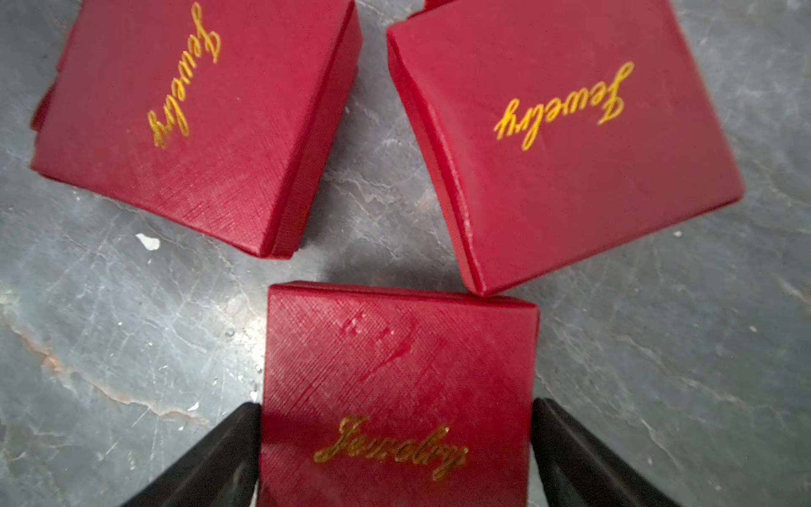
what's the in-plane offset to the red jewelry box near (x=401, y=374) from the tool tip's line That's 1 millimetre right and 19 millimetres up.
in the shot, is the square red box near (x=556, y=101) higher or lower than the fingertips The square red box near (x=556, y=101) is higher in the shot.
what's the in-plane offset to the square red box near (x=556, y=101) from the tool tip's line That's 47 millimetres right and 88 millimetres up.
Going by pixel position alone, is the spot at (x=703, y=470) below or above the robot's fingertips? The spot at (x=703, y=470) appears below the robot's fingertips in the 2D image.
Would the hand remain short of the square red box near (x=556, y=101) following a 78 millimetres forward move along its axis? no
